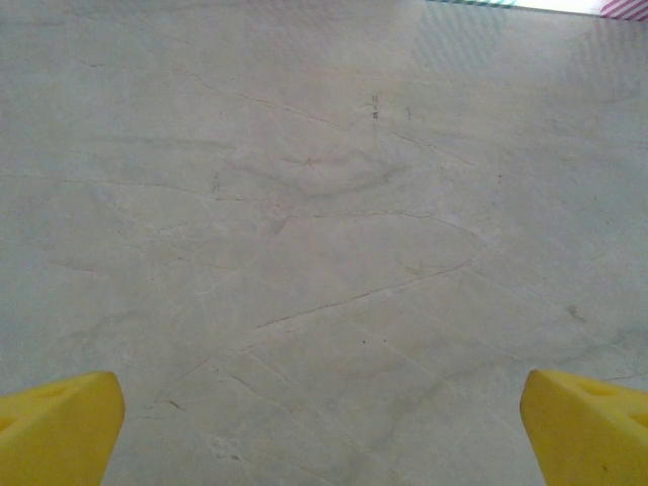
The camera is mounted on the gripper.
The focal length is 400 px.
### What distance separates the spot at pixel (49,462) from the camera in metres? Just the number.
0.070

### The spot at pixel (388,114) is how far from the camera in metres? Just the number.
0.256

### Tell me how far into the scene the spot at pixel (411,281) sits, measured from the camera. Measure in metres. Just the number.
0.179

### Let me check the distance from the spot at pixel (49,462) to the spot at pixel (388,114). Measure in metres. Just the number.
0.241

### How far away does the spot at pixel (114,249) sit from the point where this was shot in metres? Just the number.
0.174

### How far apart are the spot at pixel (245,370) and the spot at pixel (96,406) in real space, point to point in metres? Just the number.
0.068

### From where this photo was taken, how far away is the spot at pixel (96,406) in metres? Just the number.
0.084

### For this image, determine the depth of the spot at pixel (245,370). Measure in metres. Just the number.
0.148

